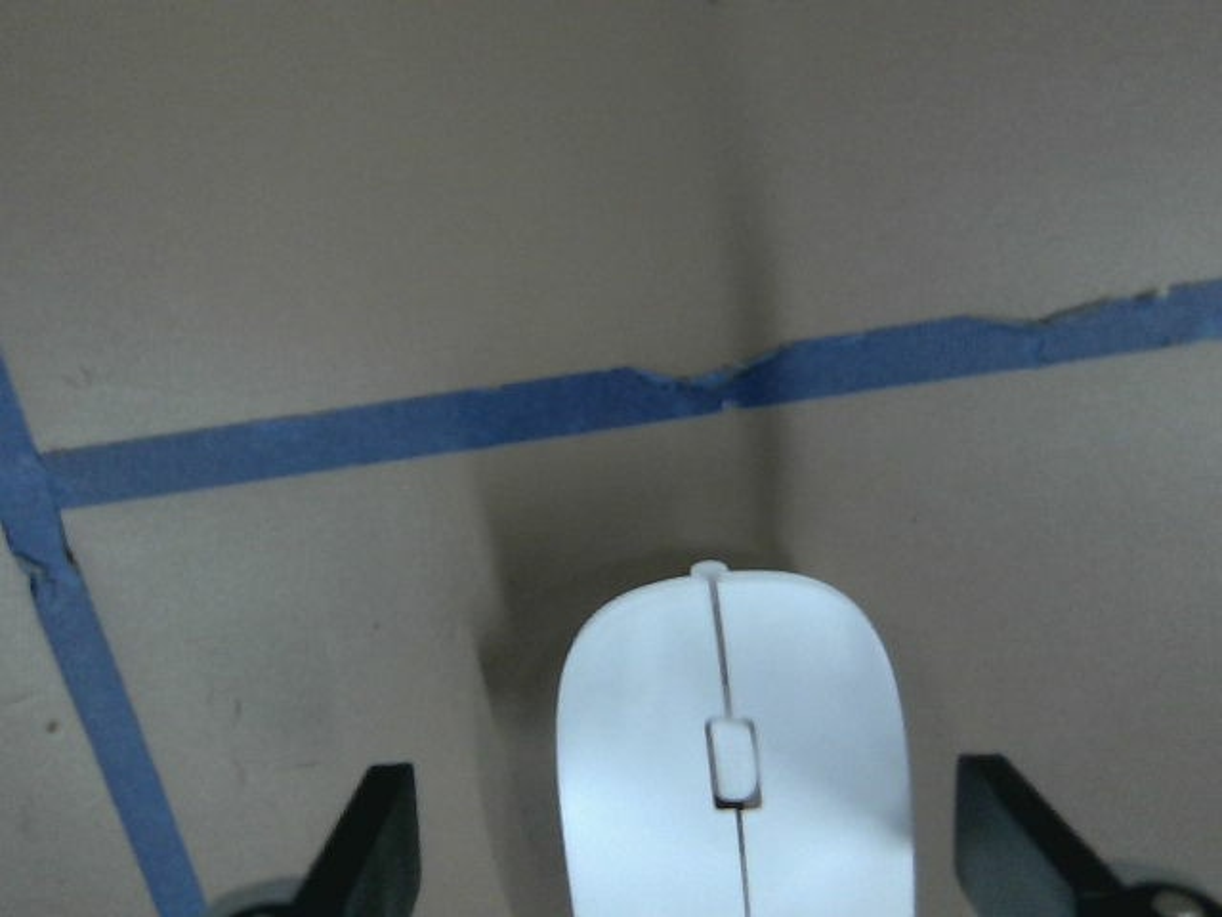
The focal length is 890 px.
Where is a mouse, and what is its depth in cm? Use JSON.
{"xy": [732, 746], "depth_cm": 14.0}
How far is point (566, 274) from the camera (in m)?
0.14
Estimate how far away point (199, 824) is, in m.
0.17
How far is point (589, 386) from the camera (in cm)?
14.2
